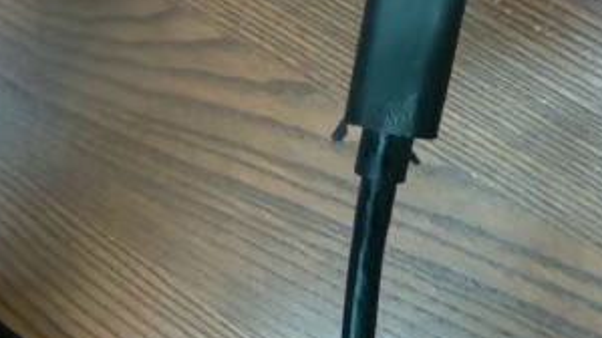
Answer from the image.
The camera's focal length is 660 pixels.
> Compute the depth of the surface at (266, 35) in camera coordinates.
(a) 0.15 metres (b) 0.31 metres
b
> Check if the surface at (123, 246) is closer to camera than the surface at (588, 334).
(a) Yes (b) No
b
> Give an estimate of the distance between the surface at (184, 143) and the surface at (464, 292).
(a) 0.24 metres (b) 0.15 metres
b
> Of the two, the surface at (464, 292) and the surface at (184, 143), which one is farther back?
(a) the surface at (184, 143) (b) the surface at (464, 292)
a
